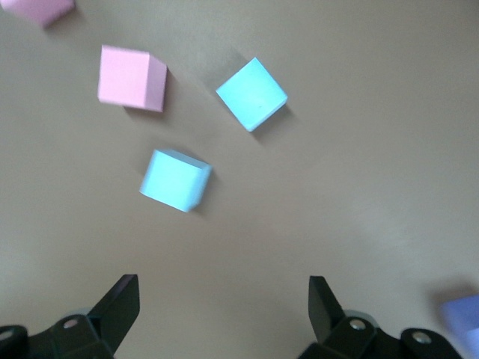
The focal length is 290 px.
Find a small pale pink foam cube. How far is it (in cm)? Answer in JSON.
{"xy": [132, 75], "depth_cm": 34.6}
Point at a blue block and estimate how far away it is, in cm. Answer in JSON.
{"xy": [251, 93], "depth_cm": 33.8}
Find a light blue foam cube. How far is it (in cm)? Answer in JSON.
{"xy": [175, 179], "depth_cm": 36.0}
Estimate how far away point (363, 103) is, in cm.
38.4
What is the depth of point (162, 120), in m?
0.412
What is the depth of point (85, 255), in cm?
45.4
